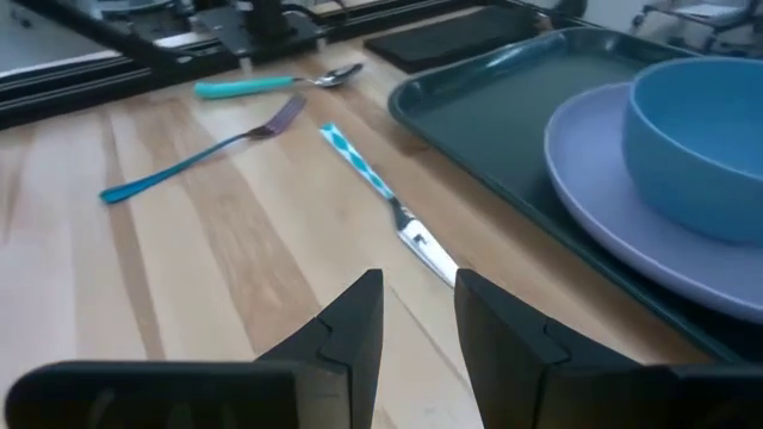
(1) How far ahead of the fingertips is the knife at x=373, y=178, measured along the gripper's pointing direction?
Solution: 21.2cm
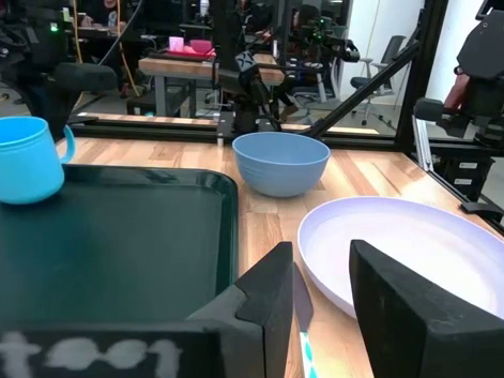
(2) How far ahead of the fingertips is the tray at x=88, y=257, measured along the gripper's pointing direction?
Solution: 22.1cm
